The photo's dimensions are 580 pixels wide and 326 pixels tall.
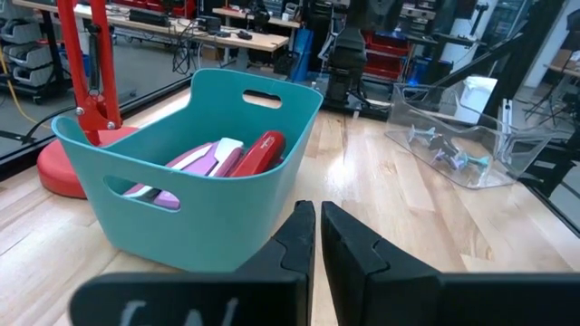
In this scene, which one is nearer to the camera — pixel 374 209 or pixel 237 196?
pixel 237 196

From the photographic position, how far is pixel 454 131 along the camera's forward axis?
492 mm

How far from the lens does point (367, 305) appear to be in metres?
0.061

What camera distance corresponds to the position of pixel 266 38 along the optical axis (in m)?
2.254

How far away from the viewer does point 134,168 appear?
0.190 m

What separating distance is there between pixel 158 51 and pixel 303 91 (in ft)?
16.008

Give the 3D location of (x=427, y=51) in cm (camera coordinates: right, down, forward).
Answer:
(189.9, -161.7, 410.6)

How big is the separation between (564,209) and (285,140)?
47.1 centimetres

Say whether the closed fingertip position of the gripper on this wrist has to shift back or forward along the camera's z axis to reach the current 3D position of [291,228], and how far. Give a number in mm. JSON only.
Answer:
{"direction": "back", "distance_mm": 28}

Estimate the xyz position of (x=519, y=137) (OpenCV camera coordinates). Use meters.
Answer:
(0.358, -0.045, 0.458)

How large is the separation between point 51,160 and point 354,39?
0.591 m

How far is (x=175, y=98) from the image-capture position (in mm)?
637

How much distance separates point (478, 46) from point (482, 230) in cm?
429.7

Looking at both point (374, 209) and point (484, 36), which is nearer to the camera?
point (374, 209)

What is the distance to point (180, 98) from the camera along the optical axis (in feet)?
2.106

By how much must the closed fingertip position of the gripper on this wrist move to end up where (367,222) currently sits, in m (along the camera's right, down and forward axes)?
(0.082, 0.051, 0.252)

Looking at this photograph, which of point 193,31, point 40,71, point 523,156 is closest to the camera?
point 523,156

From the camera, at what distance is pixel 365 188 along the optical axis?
43.2 centimetres

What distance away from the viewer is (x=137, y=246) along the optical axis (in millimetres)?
250

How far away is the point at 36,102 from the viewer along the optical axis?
243.9 cm

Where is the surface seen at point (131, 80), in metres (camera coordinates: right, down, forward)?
(-1.799, -0.960, 3.262)

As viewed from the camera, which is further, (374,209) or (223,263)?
(374,209)

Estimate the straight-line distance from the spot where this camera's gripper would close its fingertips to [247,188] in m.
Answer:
0.091

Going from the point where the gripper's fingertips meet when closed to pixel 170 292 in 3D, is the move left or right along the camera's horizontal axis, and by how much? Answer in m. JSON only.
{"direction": "left", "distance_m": 0.024}

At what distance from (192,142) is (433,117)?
0.413 metres

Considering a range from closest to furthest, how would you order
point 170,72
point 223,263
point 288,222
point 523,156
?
1. point 288,222
2. point 223,263
3. point 523,156
4. point 170,72

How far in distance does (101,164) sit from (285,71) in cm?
297.0
